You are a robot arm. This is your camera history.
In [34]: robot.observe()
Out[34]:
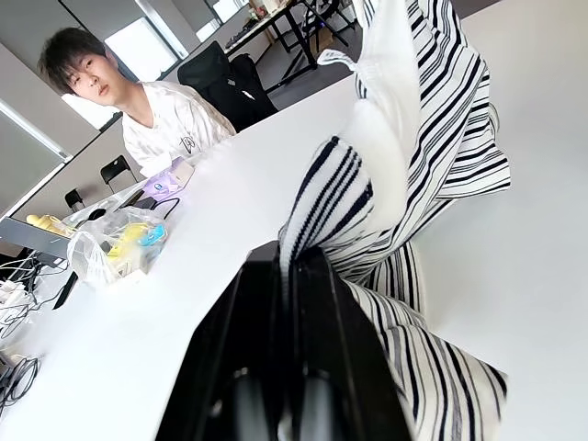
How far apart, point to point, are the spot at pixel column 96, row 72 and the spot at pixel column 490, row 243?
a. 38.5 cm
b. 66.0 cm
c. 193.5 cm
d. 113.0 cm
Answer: d
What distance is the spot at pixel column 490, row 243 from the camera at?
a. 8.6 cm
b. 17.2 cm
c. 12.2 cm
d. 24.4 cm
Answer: d
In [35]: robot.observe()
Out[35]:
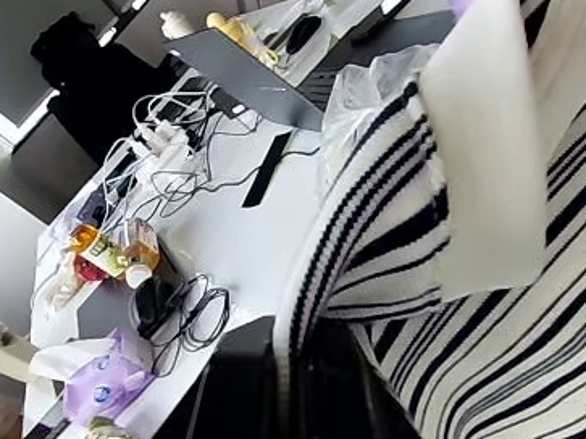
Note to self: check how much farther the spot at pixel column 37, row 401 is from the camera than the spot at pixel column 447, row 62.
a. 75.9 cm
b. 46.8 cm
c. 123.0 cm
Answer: a
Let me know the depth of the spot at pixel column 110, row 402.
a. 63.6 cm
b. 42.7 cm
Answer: a
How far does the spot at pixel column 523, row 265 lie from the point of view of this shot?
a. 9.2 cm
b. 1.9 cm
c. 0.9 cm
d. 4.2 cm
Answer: a
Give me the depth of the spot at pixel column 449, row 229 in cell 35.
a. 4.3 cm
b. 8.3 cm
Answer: b
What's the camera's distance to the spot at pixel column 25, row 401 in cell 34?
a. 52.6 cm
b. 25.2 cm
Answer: a
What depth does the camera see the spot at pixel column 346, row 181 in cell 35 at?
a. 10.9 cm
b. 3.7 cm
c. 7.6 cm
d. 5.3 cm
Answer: c
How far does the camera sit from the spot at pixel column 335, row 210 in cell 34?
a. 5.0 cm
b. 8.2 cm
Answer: b
